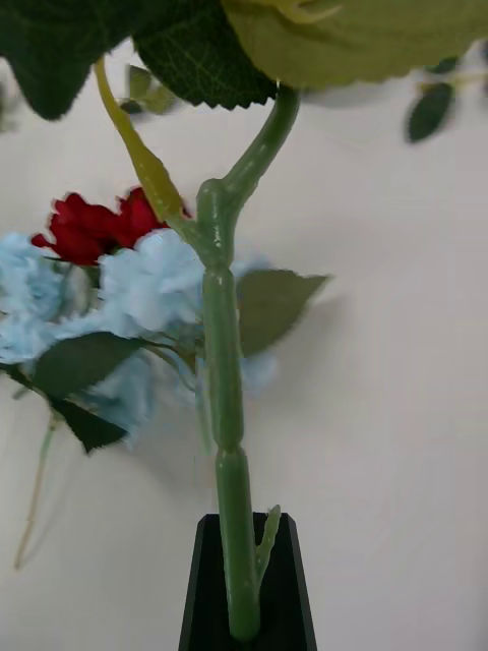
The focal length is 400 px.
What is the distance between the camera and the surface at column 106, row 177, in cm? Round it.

49

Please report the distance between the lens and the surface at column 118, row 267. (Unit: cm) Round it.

25

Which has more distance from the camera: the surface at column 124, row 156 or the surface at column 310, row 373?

surface at column 124, row 156

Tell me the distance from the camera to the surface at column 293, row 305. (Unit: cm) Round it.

30

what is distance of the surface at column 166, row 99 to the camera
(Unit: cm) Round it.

44

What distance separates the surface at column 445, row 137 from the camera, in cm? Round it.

29

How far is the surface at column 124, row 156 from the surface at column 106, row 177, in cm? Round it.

3

